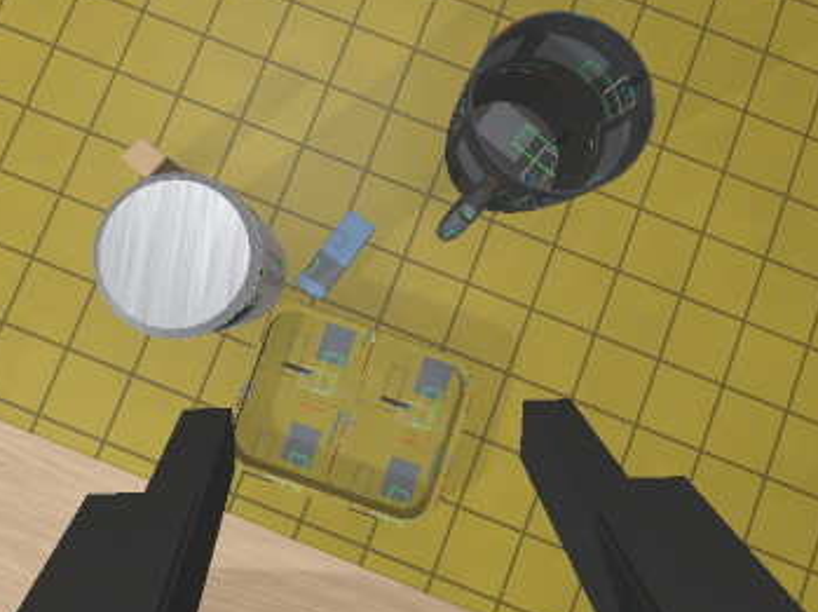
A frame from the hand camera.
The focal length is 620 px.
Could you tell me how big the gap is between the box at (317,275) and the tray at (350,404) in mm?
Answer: 5 millimetres.
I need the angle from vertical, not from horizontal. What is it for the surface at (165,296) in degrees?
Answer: 90 deg.
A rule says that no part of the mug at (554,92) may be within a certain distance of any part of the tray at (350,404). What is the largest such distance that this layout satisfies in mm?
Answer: 59 millimetres.
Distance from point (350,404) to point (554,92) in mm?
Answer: 209 millimetres.
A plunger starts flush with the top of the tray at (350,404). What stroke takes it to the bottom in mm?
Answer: 17 millimetres.
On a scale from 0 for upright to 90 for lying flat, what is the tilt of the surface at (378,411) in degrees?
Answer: 90 deg.
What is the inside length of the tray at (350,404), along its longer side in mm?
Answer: 113 millimetres.
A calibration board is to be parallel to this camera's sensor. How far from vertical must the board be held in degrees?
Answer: 84 deg.
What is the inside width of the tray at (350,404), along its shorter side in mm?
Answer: 86 millimetres.
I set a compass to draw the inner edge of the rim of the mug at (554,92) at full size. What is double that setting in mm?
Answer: 79 millimetres.
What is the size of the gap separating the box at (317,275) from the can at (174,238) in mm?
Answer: 6 millimetres.
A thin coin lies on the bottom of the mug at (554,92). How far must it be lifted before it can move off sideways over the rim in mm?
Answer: 99 millimetres.
